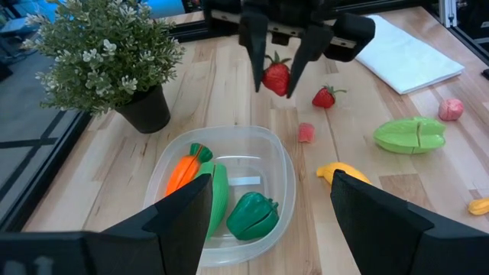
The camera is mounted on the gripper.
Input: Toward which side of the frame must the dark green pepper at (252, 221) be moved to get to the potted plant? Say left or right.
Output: left
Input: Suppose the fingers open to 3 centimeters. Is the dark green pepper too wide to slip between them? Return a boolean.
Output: true
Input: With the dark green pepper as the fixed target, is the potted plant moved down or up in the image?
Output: down
